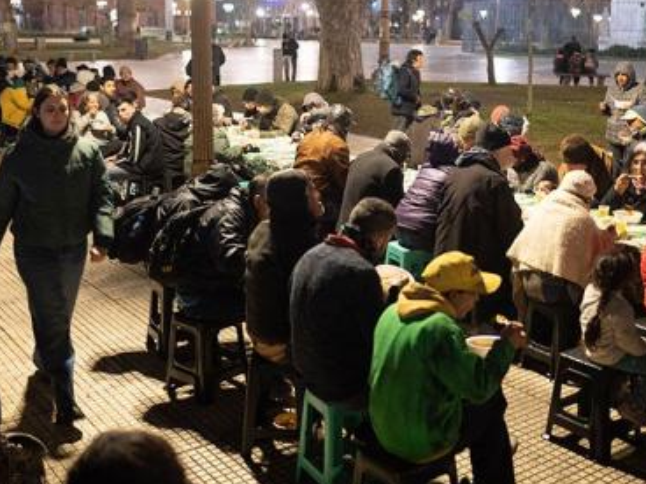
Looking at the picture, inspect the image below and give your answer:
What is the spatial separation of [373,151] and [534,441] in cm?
279

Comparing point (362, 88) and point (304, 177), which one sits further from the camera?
point (362, 88)

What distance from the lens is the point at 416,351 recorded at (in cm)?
355

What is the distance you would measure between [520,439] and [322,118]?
6.41m

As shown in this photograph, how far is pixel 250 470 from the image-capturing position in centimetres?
497

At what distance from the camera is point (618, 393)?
4957 mm

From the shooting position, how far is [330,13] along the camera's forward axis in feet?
72.3

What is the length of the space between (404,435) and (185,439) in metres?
2.08

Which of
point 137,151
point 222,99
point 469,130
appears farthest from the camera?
point 222,99

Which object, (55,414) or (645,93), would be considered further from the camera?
(645,93)

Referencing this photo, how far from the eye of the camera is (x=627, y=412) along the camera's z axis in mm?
4992

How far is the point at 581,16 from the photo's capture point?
59112 millimetres

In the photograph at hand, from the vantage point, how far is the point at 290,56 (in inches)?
1145

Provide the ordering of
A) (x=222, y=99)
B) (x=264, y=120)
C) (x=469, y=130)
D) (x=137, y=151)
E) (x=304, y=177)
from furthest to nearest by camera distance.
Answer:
(x=222, y=99) > (x=264, y=120) > (x=137, y=151) > (x=469, y=130) > (x=304, y=177)

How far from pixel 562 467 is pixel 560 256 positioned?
134 cm

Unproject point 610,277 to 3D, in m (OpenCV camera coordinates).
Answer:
(1.67, 0.21, 4.72)

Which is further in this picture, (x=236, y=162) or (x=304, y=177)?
(x=236, y=162)

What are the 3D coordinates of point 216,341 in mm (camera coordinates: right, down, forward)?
(-703, 659, 5758)

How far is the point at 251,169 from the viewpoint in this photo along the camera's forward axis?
28.6 ft

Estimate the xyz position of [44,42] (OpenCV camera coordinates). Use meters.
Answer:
(-17.91, -12.98, 54.82)

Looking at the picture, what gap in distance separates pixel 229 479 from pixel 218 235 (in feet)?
4.92

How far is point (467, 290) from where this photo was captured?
3.77 metres

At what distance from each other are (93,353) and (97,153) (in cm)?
202
